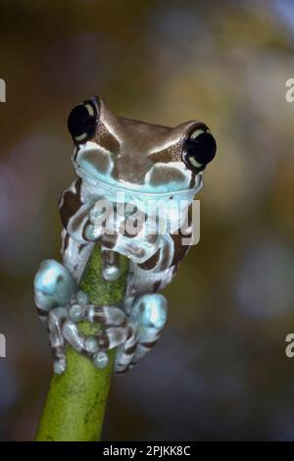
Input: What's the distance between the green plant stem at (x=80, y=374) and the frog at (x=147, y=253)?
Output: About 26 mm, straight-line.
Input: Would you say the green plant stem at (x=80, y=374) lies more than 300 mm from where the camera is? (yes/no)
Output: no
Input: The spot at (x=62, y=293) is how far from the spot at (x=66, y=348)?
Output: ~11 mm
